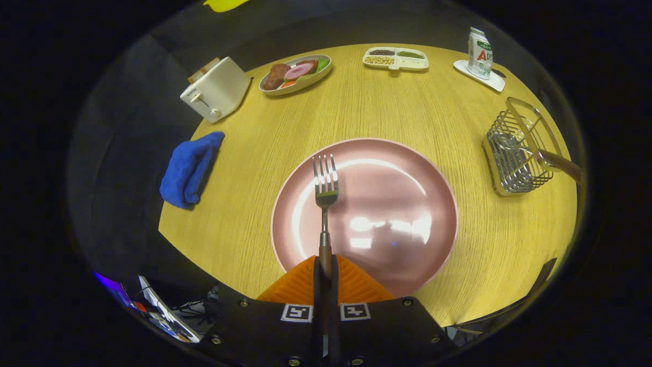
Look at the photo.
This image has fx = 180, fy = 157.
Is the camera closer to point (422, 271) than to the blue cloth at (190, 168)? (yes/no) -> yes
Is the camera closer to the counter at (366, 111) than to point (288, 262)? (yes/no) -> no
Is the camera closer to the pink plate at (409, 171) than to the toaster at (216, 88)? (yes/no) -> yes
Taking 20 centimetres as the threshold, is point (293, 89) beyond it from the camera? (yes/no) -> yes
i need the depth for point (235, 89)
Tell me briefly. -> The camera is separated from point (235, 89) by 38.4 centimetres.
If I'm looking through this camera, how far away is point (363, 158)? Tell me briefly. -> Point (363, 158) lies at roughly 21.2 centimetres from the camera.
